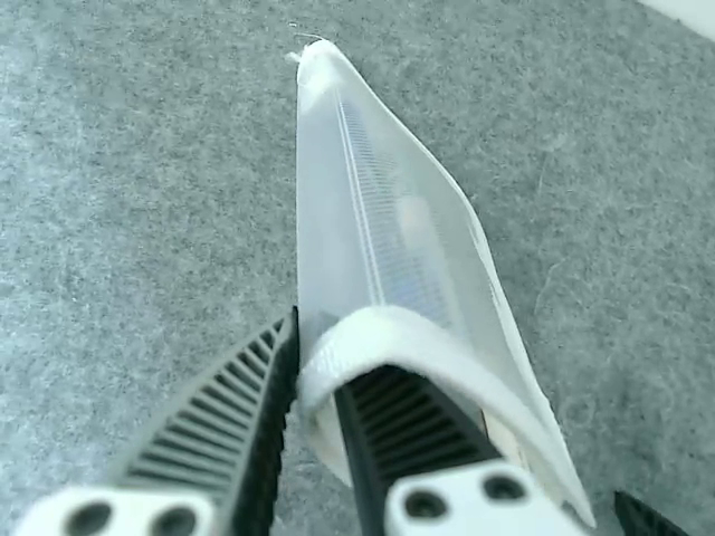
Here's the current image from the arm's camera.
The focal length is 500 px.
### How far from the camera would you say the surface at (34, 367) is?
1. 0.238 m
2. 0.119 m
1.

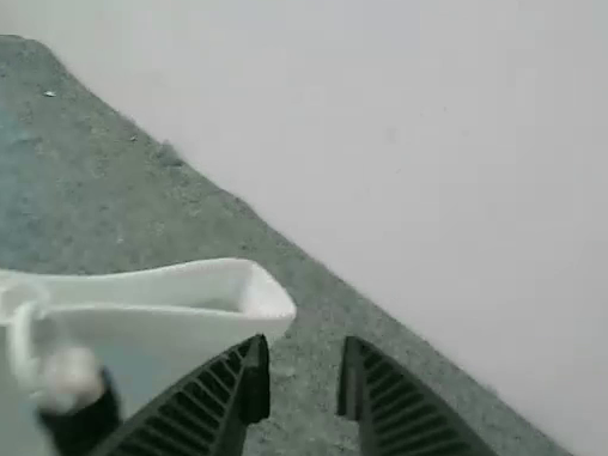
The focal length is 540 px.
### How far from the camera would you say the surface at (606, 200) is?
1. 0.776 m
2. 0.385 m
2.

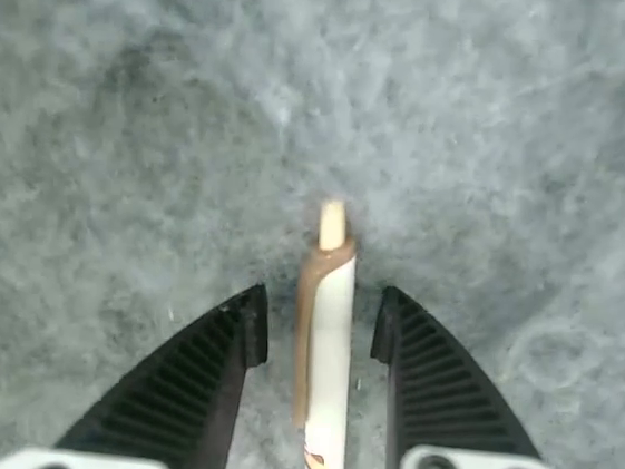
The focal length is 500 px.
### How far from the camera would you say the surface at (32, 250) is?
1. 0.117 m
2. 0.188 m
1.

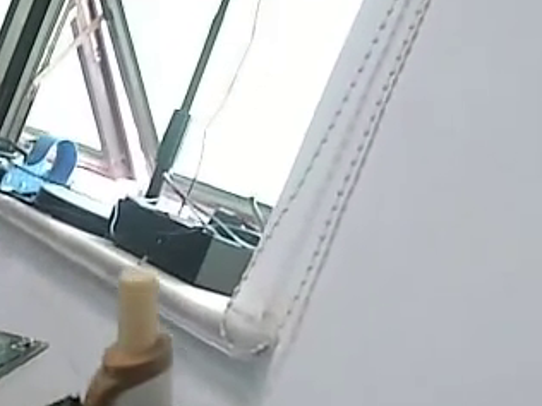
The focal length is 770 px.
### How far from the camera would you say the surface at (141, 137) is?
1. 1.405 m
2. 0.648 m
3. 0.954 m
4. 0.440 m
1.

